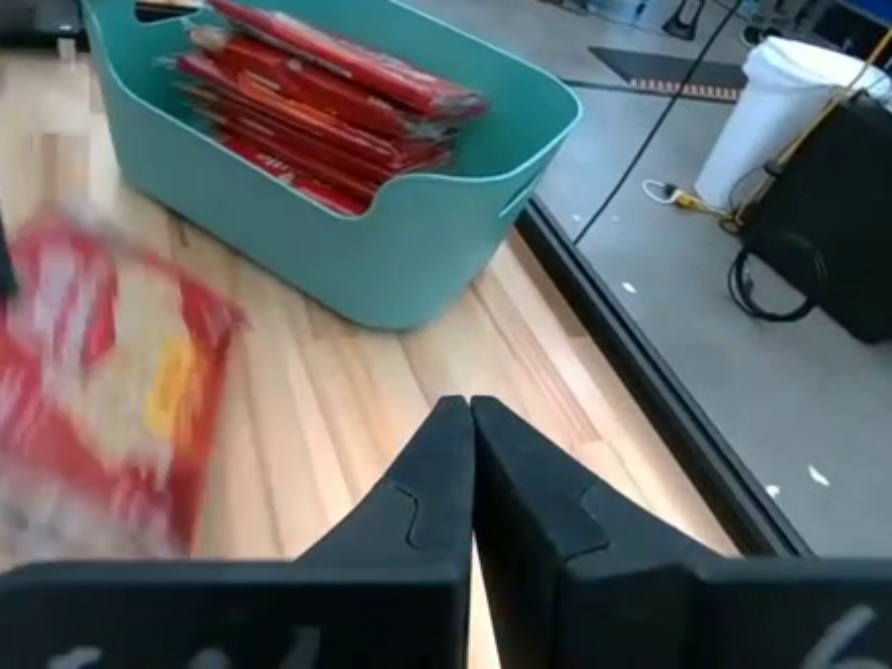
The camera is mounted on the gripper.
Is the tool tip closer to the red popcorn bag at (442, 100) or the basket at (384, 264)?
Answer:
The basket.
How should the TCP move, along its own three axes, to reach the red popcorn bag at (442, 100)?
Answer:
0.006 m to the right / 0.034 m up / 0.300 m forward.
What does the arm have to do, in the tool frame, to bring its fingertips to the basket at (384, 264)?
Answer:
0.026 m to the left / 0.043 m down / 0.230 m forward.
